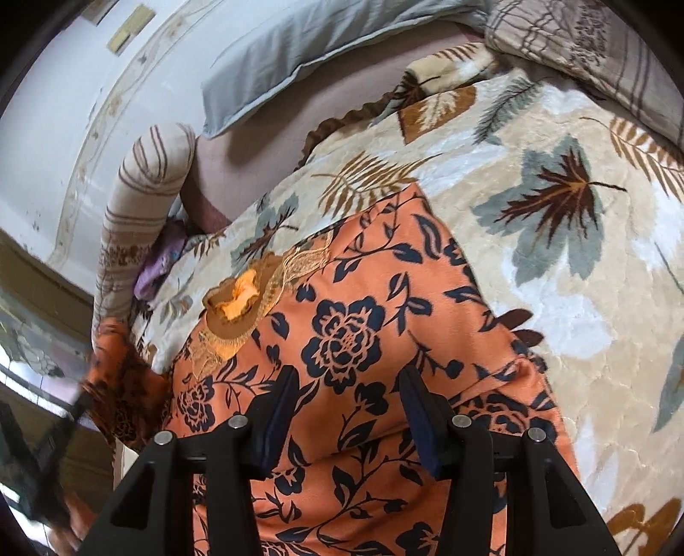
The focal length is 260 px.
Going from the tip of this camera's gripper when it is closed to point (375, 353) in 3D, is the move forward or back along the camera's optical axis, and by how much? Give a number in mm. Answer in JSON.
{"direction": "forward", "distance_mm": 51}

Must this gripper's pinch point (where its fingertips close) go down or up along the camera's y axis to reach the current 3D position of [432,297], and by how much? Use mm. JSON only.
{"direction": "up", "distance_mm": 40}

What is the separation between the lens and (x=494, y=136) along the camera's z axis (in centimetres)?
20.2

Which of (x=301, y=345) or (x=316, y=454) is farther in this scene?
(x=301, y=345)

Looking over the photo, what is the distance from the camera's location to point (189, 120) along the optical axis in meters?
0.52

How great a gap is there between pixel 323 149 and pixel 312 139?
30 millimetres

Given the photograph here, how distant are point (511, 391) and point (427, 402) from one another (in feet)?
0.24

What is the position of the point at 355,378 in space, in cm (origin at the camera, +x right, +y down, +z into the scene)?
(0.6, 5.3, 17.8)

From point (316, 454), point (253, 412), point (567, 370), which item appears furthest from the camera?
point (316, 454)

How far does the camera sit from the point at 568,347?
116mm

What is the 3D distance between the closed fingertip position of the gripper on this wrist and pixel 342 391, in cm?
5.7

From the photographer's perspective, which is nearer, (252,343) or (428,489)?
(428,489)

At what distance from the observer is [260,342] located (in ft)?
0.79

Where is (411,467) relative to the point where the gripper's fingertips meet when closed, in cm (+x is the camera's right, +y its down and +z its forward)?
(3.8, 6.3, 0.3)

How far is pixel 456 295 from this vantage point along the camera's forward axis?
16.1 centimetres

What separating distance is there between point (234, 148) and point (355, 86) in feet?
0.82

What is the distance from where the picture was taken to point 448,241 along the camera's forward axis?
18.3 cm

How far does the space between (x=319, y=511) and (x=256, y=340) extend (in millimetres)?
166

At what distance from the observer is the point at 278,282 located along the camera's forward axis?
0.26m

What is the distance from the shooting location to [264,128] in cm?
38.1

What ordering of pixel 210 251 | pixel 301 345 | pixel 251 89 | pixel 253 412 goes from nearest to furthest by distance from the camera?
pixel 253 412 → pixel 301 345 → pixel 251 89 → pixel 210 251

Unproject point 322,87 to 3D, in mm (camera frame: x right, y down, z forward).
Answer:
(-40, -362, 334)

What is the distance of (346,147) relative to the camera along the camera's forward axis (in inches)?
14.09

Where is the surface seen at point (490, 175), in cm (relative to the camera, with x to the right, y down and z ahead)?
(13.1, -11.5, 19.4)

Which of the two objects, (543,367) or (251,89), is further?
(251,89)

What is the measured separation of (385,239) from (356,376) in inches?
4.48

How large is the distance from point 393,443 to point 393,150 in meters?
0.33
